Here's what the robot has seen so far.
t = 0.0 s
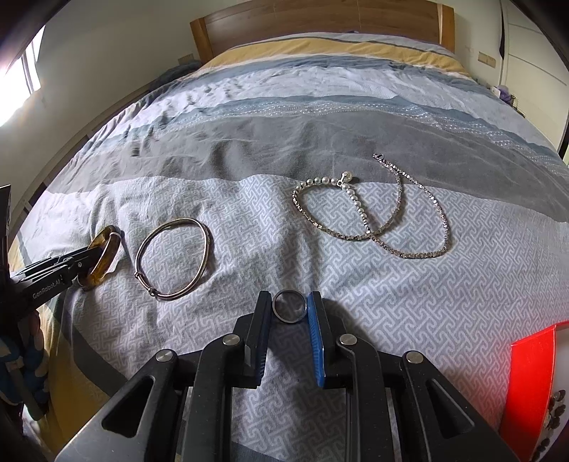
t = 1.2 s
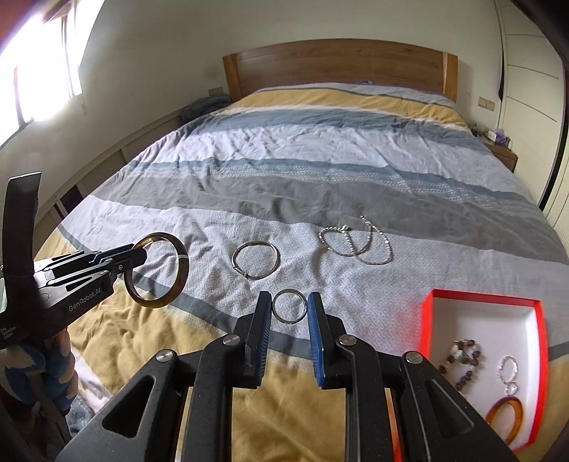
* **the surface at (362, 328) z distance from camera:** 9 inches
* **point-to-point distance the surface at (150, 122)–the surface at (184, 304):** 71 inches
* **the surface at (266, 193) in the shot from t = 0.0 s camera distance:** 6 inches
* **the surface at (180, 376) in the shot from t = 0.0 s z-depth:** 2 inches
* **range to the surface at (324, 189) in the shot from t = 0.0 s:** 6 inches
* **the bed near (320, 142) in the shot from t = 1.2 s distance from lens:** 25 inches
